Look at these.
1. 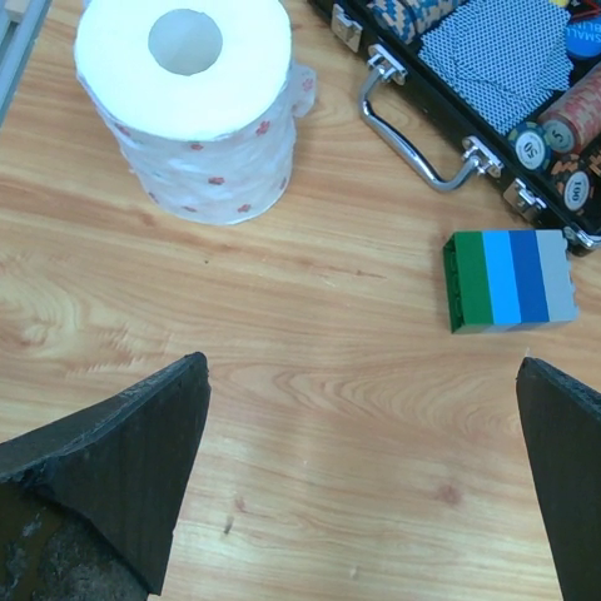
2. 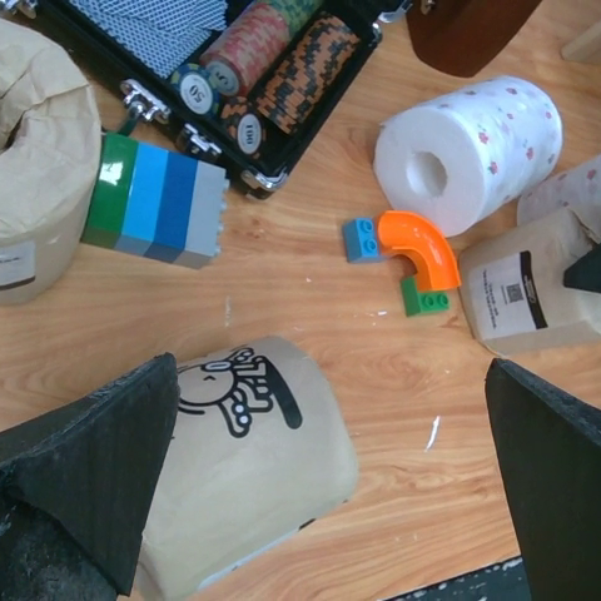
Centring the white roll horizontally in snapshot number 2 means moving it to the left.
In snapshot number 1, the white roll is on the left.
